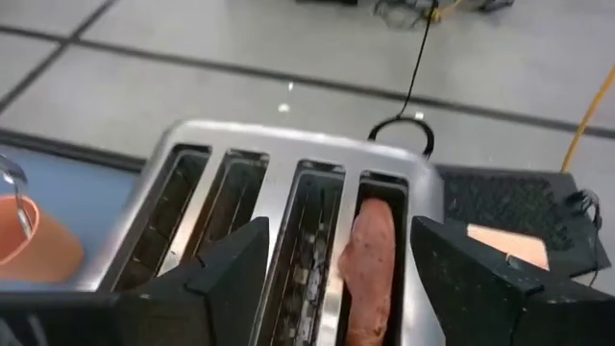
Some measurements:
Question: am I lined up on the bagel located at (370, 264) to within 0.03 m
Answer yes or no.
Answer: no

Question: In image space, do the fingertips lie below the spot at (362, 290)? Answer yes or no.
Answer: no

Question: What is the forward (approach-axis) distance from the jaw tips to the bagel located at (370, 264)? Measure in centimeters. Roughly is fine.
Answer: 6 cm

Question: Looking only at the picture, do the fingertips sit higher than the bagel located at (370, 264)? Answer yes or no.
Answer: yes

